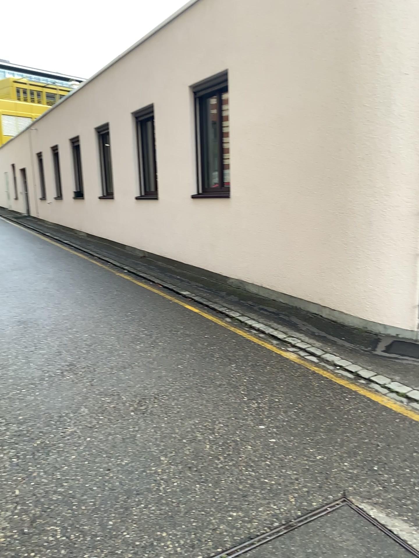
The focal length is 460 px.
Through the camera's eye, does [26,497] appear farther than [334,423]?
No

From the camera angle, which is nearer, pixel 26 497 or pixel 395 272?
pixel 26 497

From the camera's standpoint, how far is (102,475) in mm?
2490

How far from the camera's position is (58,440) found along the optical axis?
2.82 metres

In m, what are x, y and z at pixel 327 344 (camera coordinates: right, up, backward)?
(1.17, -0.71, -4.58)

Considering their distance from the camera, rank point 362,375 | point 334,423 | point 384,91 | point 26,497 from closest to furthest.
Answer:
point 26,497 → point 334,423 → point 362,375 → point 384,91

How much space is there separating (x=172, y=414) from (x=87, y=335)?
184 cm

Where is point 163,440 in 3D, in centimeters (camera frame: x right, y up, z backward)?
(-28, -103, -285)

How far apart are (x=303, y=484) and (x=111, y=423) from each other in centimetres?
129

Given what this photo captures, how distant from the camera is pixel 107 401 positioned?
3344 mm

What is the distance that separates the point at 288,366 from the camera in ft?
13.4

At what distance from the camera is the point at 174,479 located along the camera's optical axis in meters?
2.47

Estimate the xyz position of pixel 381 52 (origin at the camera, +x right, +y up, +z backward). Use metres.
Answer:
(1.64, 2.09, -4.39)

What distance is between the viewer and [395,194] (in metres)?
4.50

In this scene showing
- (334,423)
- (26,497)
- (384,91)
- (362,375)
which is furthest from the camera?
(384,91)

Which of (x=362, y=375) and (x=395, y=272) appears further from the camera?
(x=395, y=272)

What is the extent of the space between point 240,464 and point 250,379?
1.20 meters

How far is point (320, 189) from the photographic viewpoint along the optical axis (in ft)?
16.4

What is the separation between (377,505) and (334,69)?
4074 millimetres

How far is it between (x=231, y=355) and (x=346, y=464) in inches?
70.9

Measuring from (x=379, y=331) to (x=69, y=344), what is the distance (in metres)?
3.09

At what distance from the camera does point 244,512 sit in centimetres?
223

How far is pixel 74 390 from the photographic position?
3506 mm
